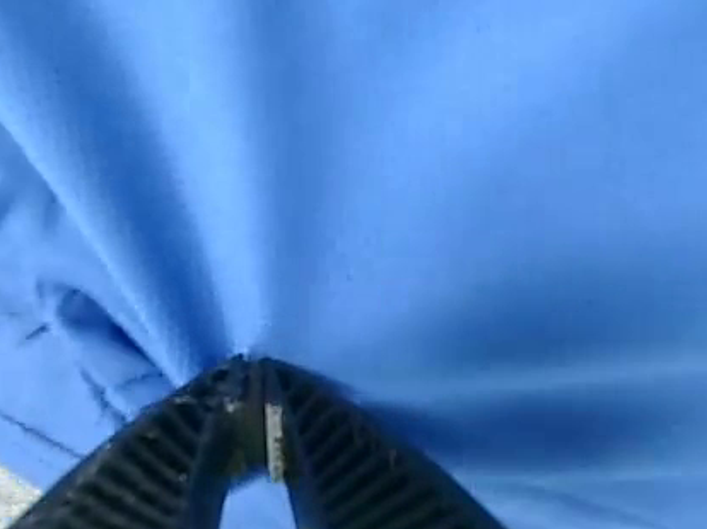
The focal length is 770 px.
**Question:** Give the depth of point column 654, row 287 relative to the camera. (Unit: mm)
**Answer:** Depth: 127mm.

**Question:** Along the viewing direction, how far away is point column 537, row 4? (Unit: mm)
**Answer:** Its depth is about 109mm.

**Question:** Which is closest to the camera between point column 424, row 33 and point column 615, row 388?
**Answer:** Point column 424, row 33 is in front.

**Question:** Measure the straight-line distance from point column 219, row 318 to point column 654, row 287. (Unit: mm)
**Answer:** 73mm

**Question:** Looking at this photo, what's the depth of point column 113, row 161? (Unit: mm)
**Answer:** Point column 113, row 161 sits about 124mm away.

**Question:** How far apart are point column 537, row 4 and point column 424, row 33 in real space, point to point? (Unit: mm)
**Answer:** 16mm

